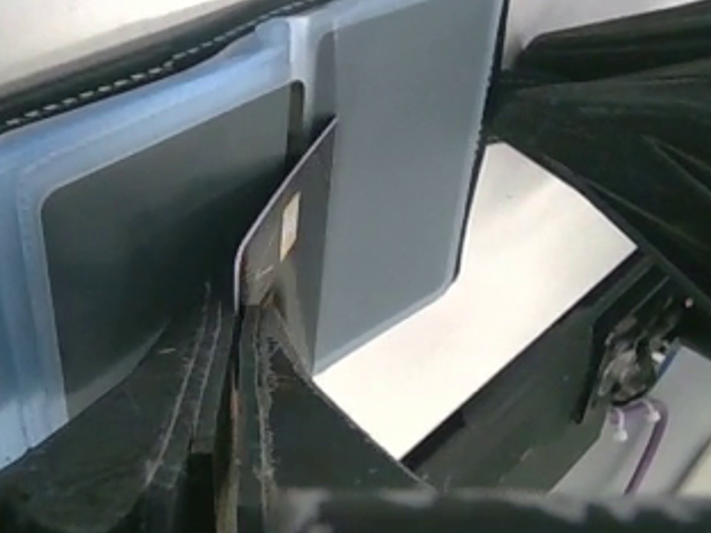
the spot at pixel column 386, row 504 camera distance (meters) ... 0.034
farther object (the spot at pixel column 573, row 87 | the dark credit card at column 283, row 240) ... spot at pixel column 573, row 87
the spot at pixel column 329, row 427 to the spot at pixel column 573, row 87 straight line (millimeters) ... 144
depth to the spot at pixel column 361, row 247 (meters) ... 0.201
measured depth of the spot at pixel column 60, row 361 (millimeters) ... 143
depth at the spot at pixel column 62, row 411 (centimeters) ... 15.0
